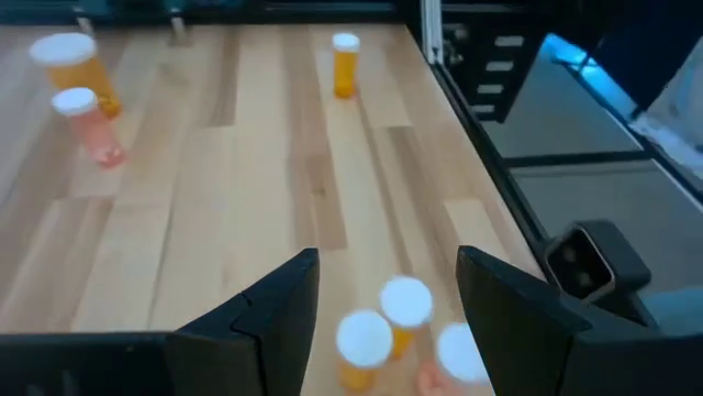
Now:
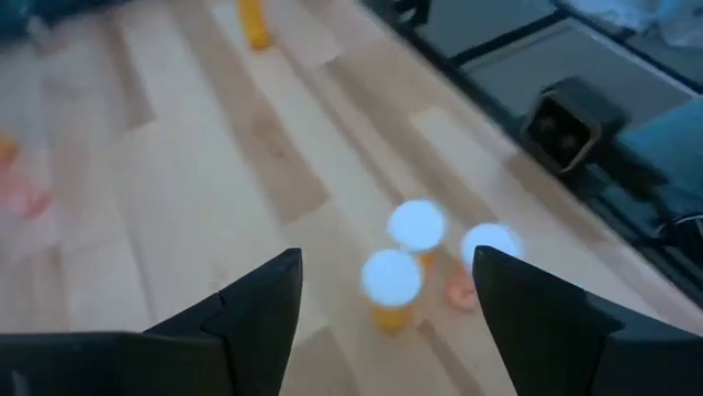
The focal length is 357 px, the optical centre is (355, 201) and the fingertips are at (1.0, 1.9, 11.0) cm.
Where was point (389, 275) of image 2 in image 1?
[362, 335]
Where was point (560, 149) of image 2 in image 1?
[575, 283]
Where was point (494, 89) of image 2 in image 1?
[535, 203]
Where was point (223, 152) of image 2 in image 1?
[274, 172]
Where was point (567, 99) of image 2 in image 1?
[594, 240]
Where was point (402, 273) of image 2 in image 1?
[376, 337]
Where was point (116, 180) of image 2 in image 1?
[181, 163]
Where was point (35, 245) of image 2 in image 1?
[97, 191]
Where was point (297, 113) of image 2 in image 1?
[349, 162]
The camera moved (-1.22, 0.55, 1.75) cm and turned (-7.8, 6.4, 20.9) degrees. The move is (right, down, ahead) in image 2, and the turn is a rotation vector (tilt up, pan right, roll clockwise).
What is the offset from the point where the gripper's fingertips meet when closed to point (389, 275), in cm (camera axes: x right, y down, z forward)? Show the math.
In image 1: (362, 335)
Lens distortion: small
With the camera's turn undone = (362, 335) rotated by (7.8, -6.4, -20.9) degrees = (360, 279)
Shift in x = 360 - 389 = -29 px
Pixels from centre = 360 - 355 = 5 px
Depth = (focal length * move right - pixels from centre * move ahead) / shift = (357 * (-1.22) - 5 * 1.75) / (-29) = (-435.54 - 8.75) / (-29) = -444.29 / (-29) = 15.3 cm
Right of the camera = (x - centre x) * depth / focal length = (389 - 355) * 15.3 / 357 = 1.5 cm
Down from the camera = (y - centre y) * depth / focal length = (275 - 201) * 15.3 / 357 = 3.2 cm
From the fingertips = (right, down, depth) - fingertips = (1.5, 3.2, 15.3) - (1.0, 1.9, 11.0) = (0.5, 1.3, 4.3) cm
Between the fingers? no
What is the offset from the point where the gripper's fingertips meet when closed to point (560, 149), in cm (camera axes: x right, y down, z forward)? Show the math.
In image 1: (575, 283)
Lens distortion: small
With the camera's turn undone = (575, 283) rotated by (7.8, -6.4, -20.9) degrees = (528, 160)
Shift in x = 528 - 560 = -32 px
Pixels from centre = 528 - 355 = 173 px
Depth = (focal length * move right - pixels from centre * move ahead) / shift = (357 * (-1.22) - 173 * 1.75) / (-32) = (-435.54 - 302.75) / (-32) = -738.29 / (-32) = 23.1 cm
Right of the camera = (x - centre x) * depth / focal length = (560 - 355) * 23.1 / 357 = 13.3 cm
Down from the camera = (y - centre y) * depth / focal length = (149 - 201) * 23.1 / 357 = -3.4 cm
From the fingertips = (right, down, depth) - fingertips = (13.3, -3.4, 23.1) - (1.0, 1.9, 11.0) = (12.3, -5.3, 12.1) cm
Between the fingers? no
